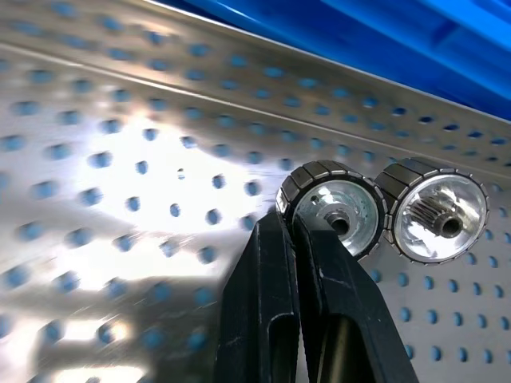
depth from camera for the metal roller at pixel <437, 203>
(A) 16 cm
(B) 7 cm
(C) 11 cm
C
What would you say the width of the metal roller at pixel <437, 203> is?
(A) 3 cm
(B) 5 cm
A
